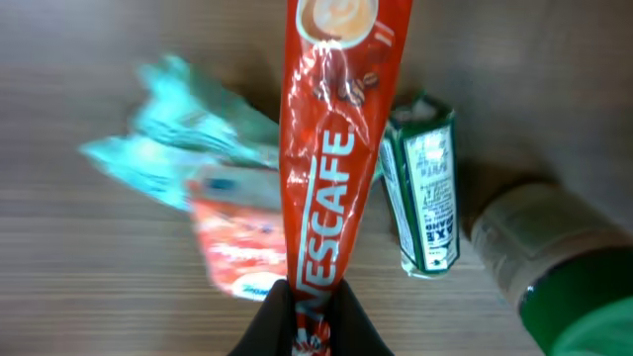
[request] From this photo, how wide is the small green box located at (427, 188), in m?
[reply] 0.035 meters
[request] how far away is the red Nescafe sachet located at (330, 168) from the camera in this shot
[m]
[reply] 0.064 meters
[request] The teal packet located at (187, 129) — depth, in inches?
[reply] 5.1 inches
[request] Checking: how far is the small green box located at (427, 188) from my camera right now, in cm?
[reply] 15.9 centimeters
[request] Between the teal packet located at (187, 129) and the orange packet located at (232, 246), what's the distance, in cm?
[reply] 5.5 centimeters
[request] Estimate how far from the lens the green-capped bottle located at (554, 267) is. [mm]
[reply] 150 millimeters
